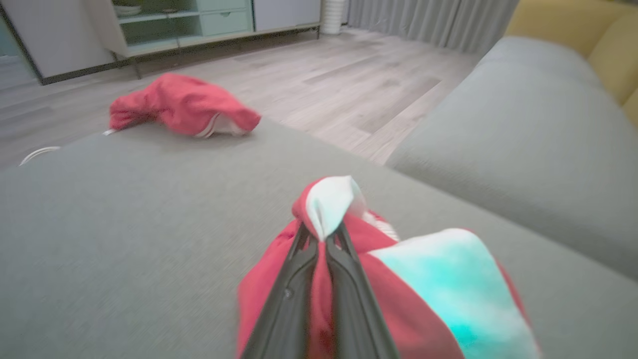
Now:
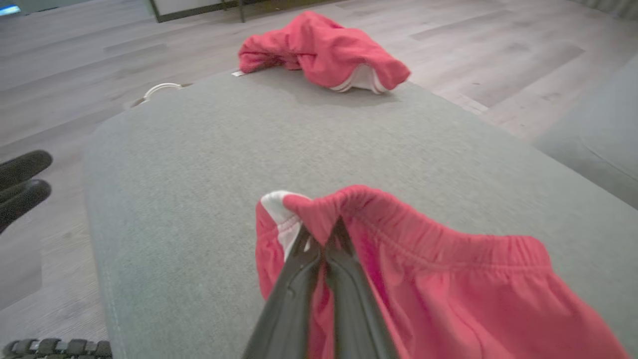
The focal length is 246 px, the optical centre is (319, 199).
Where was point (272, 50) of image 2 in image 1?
[135, 109]
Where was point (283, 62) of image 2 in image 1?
[154, 117]
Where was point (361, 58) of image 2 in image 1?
[212, 109]
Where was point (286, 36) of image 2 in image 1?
[145, 96]
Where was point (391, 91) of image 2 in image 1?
[251, 133]
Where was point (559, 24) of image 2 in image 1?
[420, 62]
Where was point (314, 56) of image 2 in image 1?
[172, 111]
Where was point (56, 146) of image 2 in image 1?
out of view
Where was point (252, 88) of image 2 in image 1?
[121, 143]
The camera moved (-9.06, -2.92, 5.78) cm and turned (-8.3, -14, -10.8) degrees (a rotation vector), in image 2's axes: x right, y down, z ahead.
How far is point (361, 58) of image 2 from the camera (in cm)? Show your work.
Same point in image 1: (212, 109)
Lens distortion: small
Corrected for the turn = (212, 109) rotated by (8.3, 14, 10.8) degrees = (294, 60)
Parallax in x = 294 − 361 = -67 px
Pixels from centre = 294 − 319 = -25 px
Depth = (focal length × move right − pixels from centre × move ahead) ÷ parallax = (246 × (-9.06) − (-25) × 5.78) ÷ (-67) = (-2228.76 − (-144.5)) ÷ (-67) = -2084.26 ÷ (-67) = 31.1 cm
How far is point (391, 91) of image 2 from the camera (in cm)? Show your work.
Same point in image 1: (251, 133)
Lens distortion: small
Corrected for the turn = (251, 133) rotated by (8.3, 14, 10.8) degrees = (328, 89)
Parallax in x = 328 − 391 = -63 px
Pixels from centre = 328 − 319 = 9 px
Depth = (focal length × move right − pixels from centre × move ahead) ÷ parallax = (246 × (-9.06) − 9 × 5.78) ÷ (-63) = (-2228.76 − 52.02) ÷ (-63) = -2280.78 ÷ (-63) = 36.2 cm
